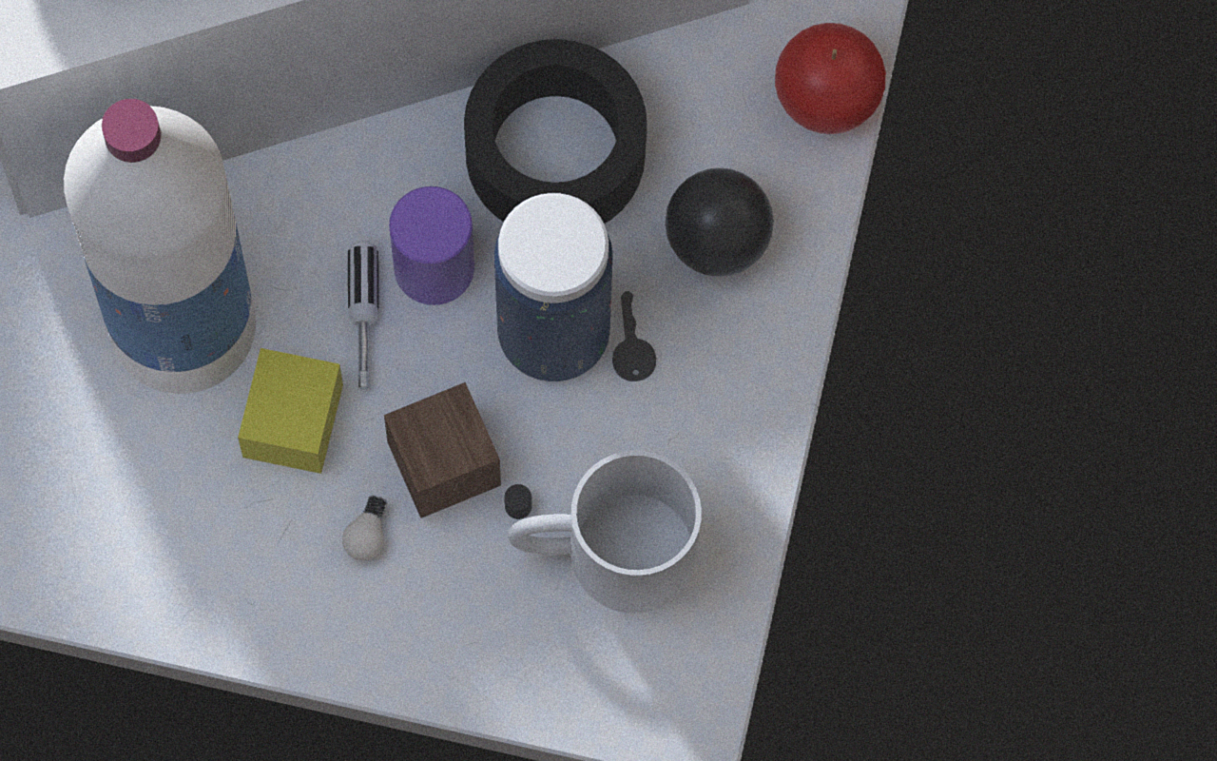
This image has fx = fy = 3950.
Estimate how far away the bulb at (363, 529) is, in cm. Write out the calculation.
Real size ≈ 3.6 cm
Opposite edges: (361, 560), (366, 502)
Size in pixels = √((366 - 361)² + (560 - 502)²) = 58 px
Depth = focal length × real size / size in pixels = 3950 × 3.6 / 58 = 245.2 cm
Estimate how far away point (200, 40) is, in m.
2.24
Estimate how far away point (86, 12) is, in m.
2.23
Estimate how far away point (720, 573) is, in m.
2.33
